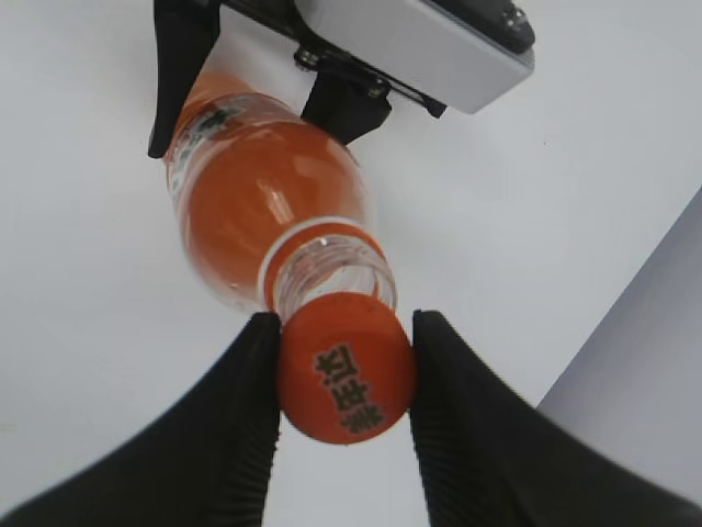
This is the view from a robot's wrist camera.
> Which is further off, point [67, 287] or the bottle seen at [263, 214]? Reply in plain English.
Point [67, 287] is further away.
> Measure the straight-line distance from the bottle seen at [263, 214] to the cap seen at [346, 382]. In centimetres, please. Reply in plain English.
Roughly 6.1 cm in a straight line.
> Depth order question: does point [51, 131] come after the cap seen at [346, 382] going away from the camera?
yep
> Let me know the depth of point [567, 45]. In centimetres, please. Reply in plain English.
38.2 cm from the camera.
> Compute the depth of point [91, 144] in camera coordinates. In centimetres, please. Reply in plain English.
I'd say 30.2 cm.
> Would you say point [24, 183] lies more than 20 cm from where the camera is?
yep
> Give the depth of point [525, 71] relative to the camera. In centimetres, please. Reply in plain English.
The depth is 16.5 cm.
